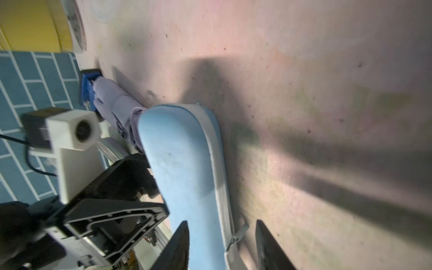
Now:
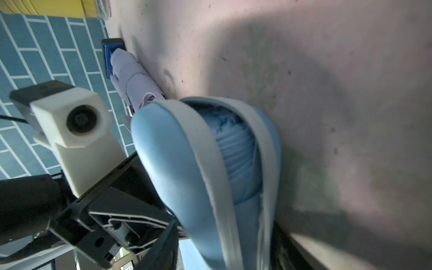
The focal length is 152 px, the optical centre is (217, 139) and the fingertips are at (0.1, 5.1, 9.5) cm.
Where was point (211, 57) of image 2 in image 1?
[185, 78]
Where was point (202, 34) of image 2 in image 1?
[177, 65]
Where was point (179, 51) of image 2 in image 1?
[160, 76]
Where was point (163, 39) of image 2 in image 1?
[146, 68]
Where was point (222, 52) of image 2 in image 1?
[192, 75]
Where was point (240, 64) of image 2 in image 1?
[202, 80]
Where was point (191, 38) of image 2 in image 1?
[169, 67]
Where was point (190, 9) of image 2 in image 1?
[168, 50]
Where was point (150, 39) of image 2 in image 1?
[132, 68]
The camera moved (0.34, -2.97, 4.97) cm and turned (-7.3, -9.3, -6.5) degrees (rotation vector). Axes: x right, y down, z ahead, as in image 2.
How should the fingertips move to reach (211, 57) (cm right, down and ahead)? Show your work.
In image 1: (185, 78)
Lens distortion: small
Without the rotation = (185, 78) rotated by (7.3, 9.3, 6.5) degrees = (217, 53)
Parallax in x = 217 - 211 = 6 px, too small to triangulate
Depth by eye ~ 9.6 cm
Right of the camera ~ -0.4 cm
Down from the camera ~ -4.9 cm
Offset = (right, down, depth) - fingertips = (-0.4, -4.9, 9.6) - (0.1, 5.1, 9.5) = (-0.5, -10.0, 0.1) cm
Is that point where the fingertips would close? no
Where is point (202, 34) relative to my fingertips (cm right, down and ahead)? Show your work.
In image 1: (177, 65)
Lens distortion: small
Without the rotation = (177, 65) rotated by (7.3, 9.3, 6.5) degrees = (211, 39)
Parallax in x = 211 - 202 = 9 px, too small to triangulate
Depth by eye ~ 9.8 cm
Right of the camera ~ -1.0 cm
Down from the camera ~ -6.3 cm
Offset = (right, down, depth) - fingertips = (-1.0, -6.3, 9.8) - (0.1, 5.1, 9.5) = (-1.1, -11.4, 0.3) cm
Is that point where the fingertips would close? no
